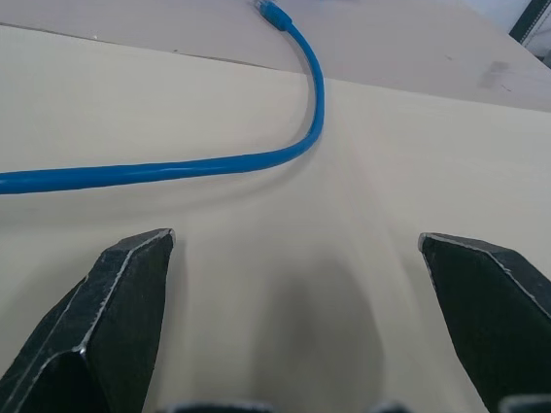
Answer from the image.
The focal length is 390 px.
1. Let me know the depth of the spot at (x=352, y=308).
About 0.11 m
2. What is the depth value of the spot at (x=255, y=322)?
About 0.10 m
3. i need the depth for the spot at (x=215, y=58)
About 0.18 m
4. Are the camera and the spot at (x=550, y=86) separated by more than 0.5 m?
No
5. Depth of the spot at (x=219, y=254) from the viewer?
About 0.11 m
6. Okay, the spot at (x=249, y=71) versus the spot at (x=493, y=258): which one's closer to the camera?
The spot at (x=493, y=258)
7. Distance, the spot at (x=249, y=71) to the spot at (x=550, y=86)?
About 0.26 m
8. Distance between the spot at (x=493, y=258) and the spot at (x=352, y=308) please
About 0.04 m
